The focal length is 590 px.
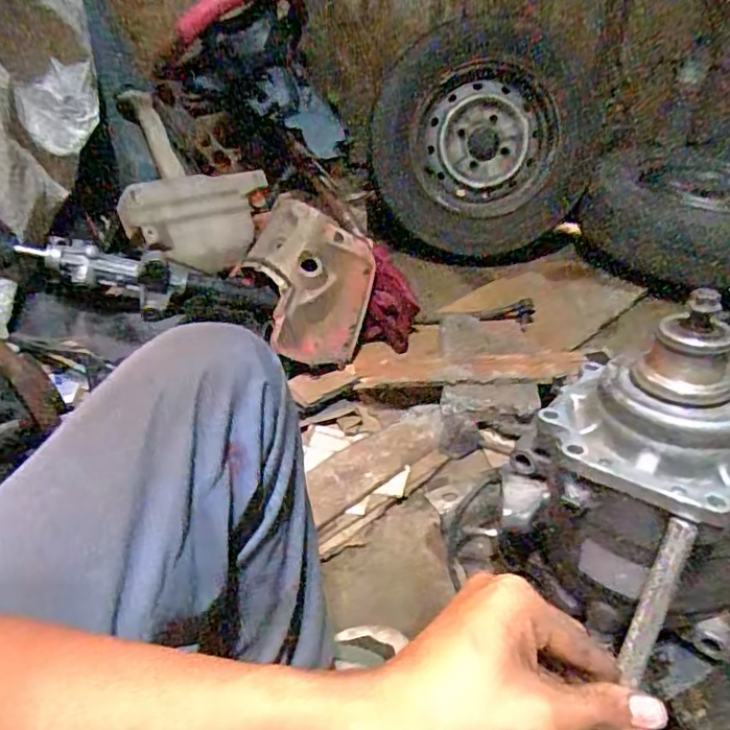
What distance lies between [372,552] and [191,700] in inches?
24.13

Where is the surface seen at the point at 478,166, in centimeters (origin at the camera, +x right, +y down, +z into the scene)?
(27.8, -48.7, 144.4)

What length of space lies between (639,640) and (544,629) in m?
0.043

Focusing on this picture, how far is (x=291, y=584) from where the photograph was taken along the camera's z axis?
55.5 cm

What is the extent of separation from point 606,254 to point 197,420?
1304 mm

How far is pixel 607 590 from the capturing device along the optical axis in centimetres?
32.7

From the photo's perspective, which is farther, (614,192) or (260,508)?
(614,192)

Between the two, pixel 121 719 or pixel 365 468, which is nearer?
pixel 121 719

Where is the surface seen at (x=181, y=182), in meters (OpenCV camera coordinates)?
(-0.356, -0.354, 1.131)

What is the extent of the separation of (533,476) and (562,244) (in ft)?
4.138

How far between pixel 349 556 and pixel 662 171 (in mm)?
1163

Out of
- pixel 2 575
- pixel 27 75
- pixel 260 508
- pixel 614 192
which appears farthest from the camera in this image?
pixel 614 192

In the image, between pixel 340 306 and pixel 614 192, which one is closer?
pixel 340 306

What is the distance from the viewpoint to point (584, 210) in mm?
1459

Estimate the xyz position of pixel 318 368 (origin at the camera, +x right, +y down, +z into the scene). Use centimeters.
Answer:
(-8.6, 0.5, 107.0)

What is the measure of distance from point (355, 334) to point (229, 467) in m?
0.743

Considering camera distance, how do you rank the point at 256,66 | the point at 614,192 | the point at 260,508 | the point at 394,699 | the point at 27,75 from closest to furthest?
the point at 394,699
the point at 260,508
the point at 27,75
the point at 256,66
the point at 614,192

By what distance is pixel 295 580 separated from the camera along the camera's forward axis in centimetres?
55.9

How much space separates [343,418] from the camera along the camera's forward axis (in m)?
1.023

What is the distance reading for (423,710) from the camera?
26.7cm

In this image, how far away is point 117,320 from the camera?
1.080 metres

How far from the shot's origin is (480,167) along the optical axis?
4.740 feet

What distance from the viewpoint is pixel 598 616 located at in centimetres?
34.0
